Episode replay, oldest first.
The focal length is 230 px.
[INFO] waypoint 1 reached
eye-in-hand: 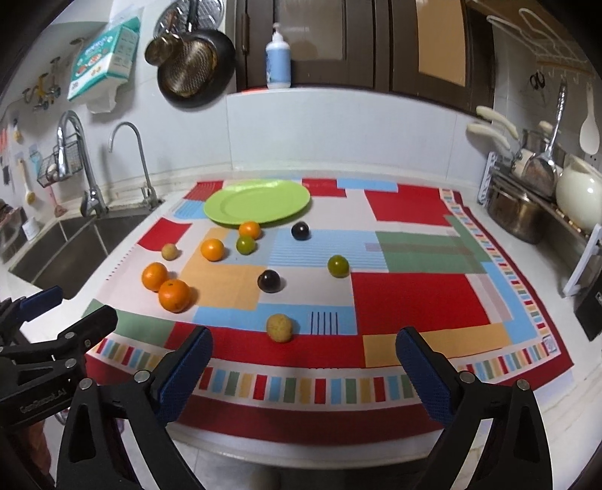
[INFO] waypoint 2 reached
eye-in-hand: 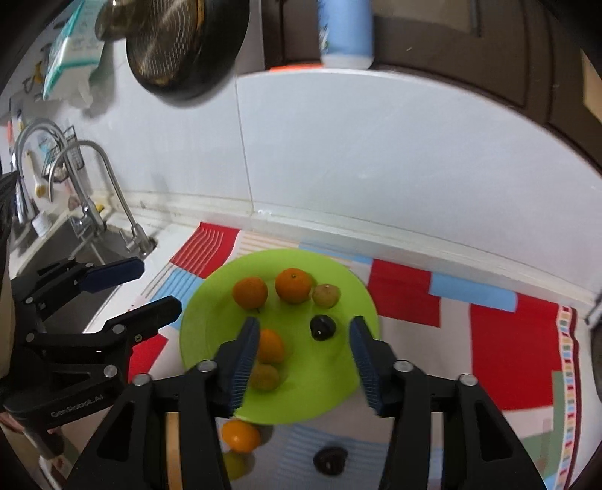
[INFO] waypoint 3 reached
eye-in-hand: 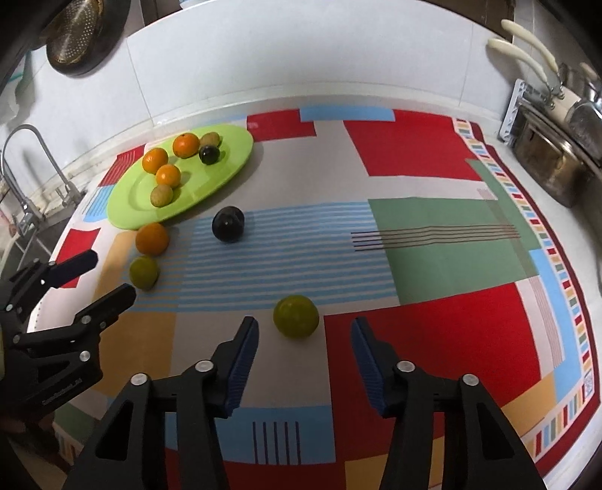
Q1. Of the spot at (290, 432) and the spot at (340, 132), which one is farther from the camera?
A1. spot at (340, 132)

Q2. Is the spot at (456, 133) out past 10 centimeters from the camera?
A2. Yes.

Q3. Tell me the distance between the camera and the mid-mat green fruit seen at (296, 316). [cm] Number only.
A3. 12.9

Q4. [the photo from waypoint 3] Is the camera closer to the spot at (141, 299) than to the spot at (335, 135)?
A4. Yes.

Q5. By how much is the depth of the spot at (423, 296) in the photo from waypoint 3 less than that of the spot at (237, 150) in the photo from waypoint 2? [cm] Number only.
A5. 12.4

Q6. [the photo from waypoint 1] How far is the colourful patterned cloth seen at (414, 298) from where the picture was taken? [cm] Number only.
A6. 26.2

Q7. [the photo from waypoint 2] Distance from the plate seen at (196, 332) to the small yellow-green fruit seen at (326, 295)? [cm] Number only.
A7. 15.1

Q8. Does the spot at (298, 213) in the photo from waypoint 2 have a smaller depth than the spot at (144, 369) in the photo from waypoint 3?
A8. No.

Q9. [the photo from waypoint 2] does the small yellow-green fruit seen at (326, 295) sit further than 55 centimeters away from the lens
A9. No.

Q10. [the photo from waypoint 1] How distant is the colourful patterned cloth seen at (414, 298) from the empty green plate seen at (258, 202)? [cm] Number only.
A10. 35.2

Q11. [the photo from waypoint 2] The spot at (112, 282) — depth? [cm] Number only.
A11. 12.8

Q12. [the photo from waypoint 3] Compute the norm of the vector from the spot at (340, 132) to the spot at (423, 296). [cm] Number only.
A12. 24.9

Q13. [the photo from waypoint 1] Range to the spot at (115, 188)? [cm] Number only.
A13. 57.5

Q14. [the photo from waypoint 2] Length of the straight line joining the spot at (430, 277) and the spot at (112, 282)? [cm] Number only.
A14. 34.1

